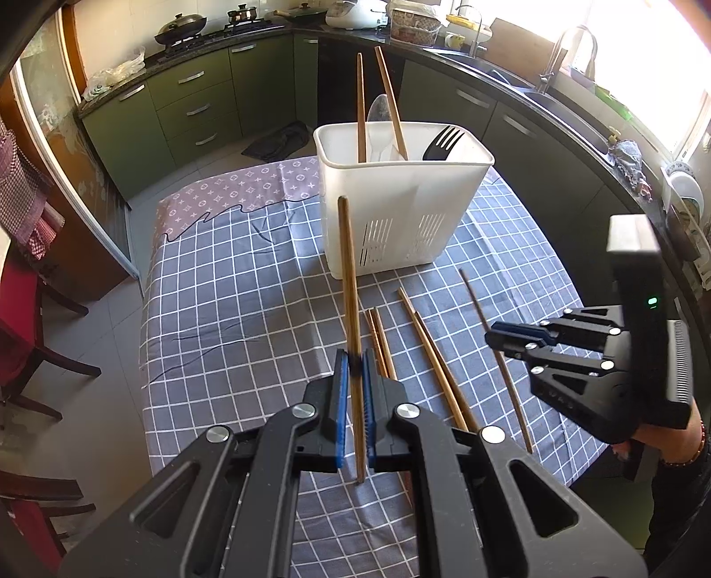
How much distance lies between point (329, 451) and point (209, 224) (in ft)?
1.18

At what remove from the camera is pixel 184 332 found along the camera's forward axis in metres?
0.26

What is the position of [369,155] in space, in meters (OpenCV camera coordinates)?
(0.015, -0.119, 0.220)

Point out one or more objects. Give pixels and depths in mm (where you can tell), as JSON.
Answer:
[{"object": "checked tablecloth", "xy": [231, 285], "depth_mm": 295}, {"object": "wooden chopstick", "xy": [348, 267]}, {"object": "white slotted utensil holder", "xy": [402, 200], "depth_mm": 208}, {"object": "sink", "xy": [549, 102], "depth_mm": 686}, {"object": "black fork", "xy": [442, 143], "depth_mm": 227}]

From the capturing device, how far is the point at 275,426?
0.07 m

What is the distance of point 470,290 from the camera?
1.025 feet

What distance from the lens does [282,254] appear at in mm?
318

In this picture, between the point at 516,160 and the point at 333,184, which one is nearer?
the point at 333,184

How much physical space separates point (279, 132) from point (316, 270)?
1.74 metres

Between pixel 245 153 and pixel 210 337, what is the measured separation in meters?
1.67

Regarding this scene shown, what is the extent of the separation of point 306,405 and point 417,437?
36 mm

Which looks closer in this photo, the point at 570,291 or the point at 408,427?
the point at 408,427

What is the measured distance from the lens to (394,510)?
19.4 centimetres

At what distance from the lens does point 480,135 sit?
2.404 ft

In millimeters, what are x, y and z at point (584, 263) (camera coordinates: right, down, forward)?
(742, -88, 640)

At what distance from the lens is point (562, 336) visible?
167 millimetres

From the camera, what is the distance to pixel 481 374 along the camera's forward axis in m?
0.26

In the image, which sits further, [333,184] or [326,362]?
[326,362]
